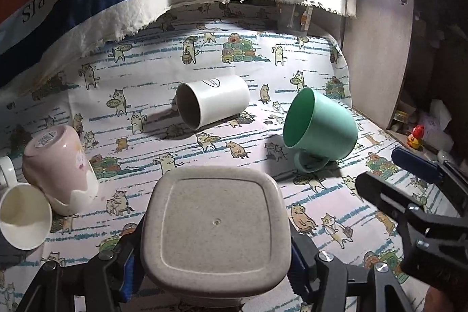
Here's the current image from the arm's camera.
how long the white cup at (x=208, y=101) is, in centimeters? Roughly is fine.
13 centimeters
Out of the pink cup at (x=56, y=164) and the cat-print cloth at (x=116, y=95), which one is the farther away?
the cat-print cloth
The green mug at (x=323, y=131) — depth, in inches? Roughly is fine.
9 inches
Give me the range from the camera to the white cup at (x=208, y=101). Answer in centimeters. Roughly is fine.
31 centimeters
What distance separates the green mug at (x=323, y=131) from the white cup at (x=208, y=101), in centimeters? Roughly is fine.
17 centimeters
